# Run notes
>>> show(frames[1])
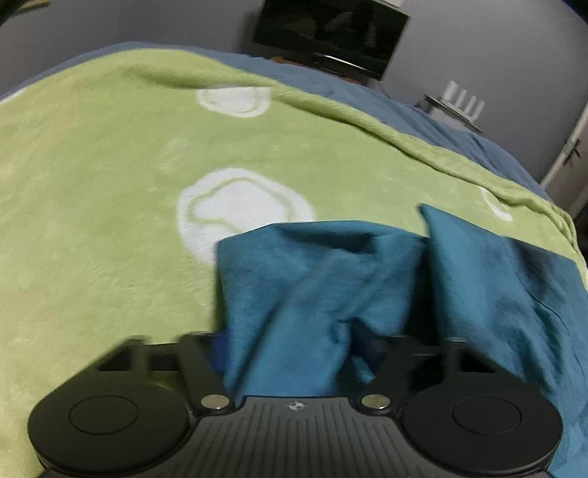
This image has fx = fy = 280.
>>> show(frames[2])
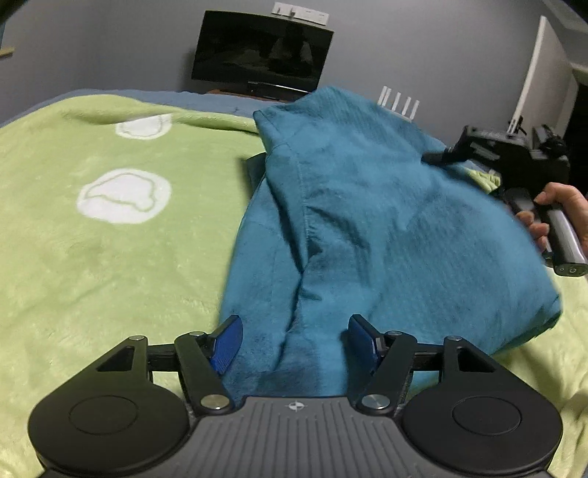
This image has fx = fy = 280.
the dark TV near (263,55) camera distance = 53.2 in.
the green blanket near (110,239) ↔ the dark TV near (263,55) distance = 66.0 in.
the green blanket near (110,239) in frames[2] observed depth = 8.1 in.
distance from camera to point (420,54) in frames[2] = 53.8 in.
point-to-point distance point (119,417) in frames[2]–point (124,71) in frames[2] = 92.6 in.
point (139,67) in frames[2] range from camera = 55.7 in.
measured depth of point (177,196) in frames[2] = 10.9 in.
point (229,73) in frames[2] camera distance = 56.0 in.
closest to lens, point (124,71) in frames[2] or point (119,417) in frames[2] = Point (119,417) in frames[2].
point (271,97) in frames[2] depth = 61.0 in.
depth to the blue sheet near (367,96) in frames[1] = 24.3 in.
